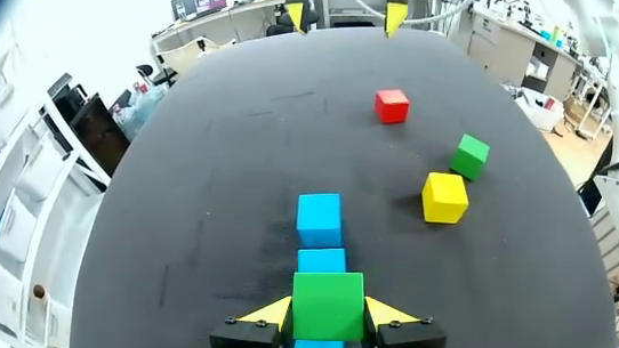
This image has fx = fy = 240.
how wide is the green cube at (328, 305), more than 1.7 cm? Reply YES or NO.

YES.

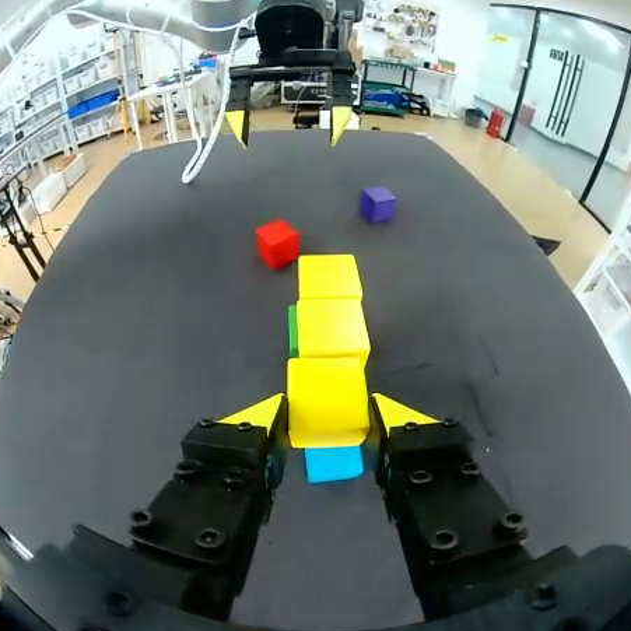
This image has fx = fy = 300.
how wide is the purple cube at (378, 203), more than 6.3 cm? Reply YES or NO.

NO.

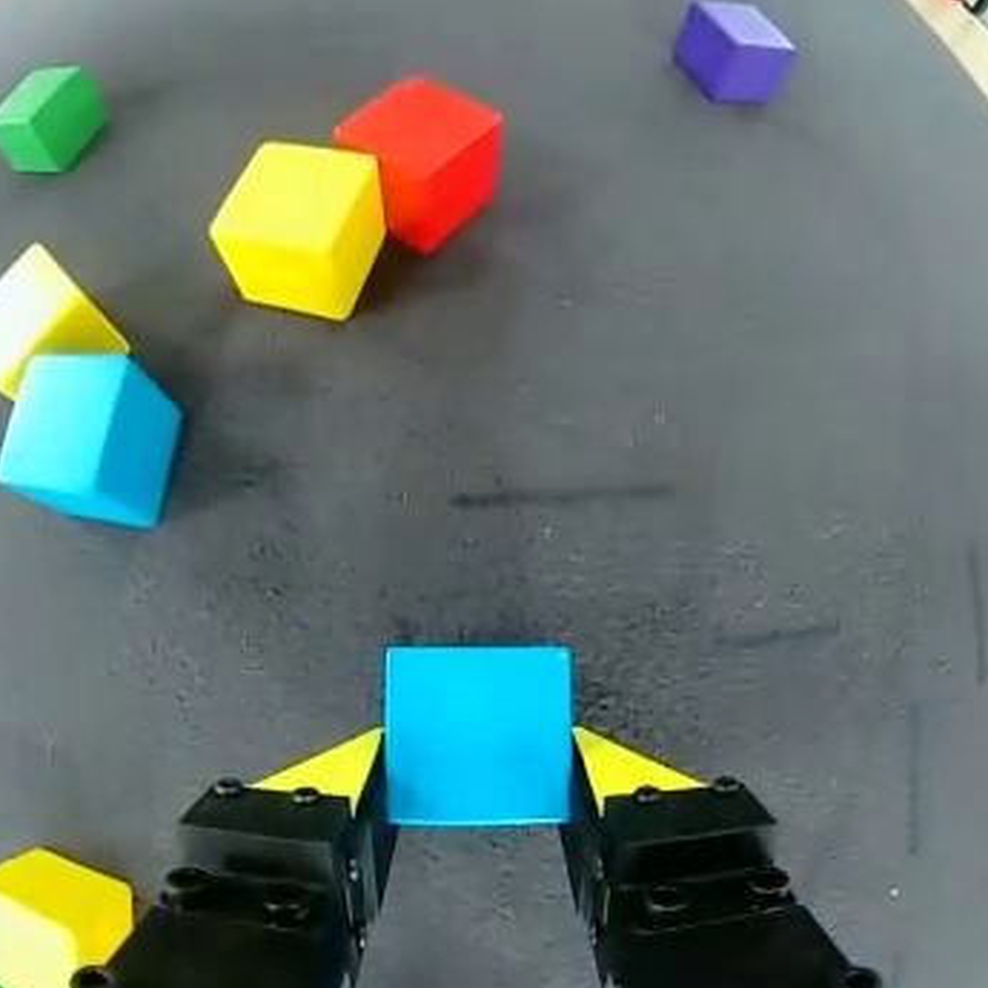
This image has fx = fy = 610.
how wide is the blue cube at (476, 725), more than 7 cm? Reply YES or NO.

NO.

